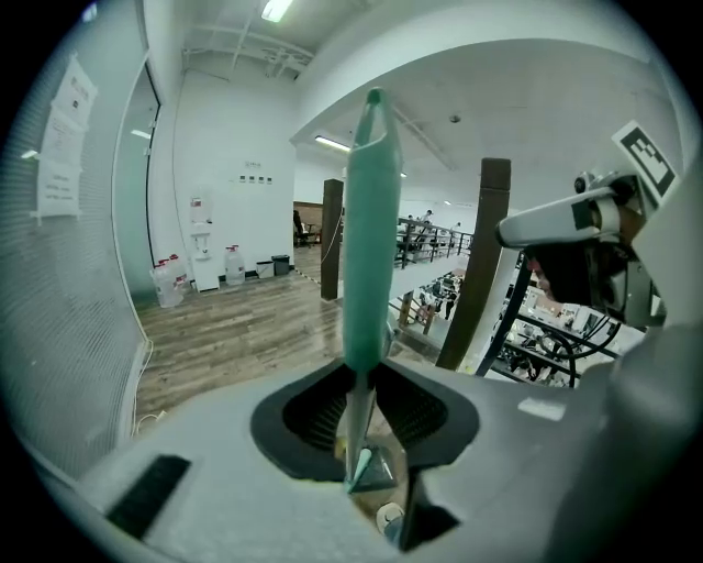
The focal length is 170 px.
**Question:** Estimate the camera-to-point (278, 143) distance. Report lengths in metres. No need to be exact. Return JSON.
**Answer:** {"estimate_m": 2.0}

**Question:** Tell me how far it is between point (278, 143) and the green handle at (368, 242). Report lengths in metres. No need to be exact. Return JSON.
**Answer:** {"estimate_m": 3.0}

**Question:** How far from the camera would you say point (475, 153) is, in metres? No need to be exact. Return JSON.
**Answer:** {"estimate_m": 3.2}

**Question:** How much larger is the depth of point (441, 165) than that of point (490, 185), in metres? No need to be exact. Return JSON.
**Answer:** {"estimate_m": 3.9}

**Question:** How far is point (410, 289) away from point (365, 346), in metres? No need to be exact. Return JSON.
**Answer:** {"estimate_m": 3.5}

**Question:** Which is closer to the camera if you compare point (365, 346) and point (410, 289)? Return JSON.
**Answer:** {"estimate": "point (365, 346)"}

